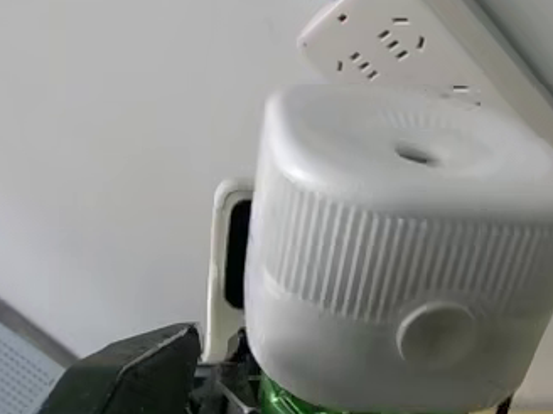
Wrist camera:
**Question:** Judge whether point (x=236, y=347) lies more than 0.3 m away from the camera. (yes/no)
**Answer:** no

**Question:** From the camera's point of view, is point (x=312, y=148) or point (x=336, y=39) farther away?
**Answer:** point (x=336, y=39)

**Question:** Compared with point (x=226, y=201), is point (x=19, y=342) closer to the camera? (yes/no)
**Answer:** no

**Question:** How far is point (x=354, y=273) located from point (x=226, y=201)?
**Answer:** They're about 0.165 m apart.

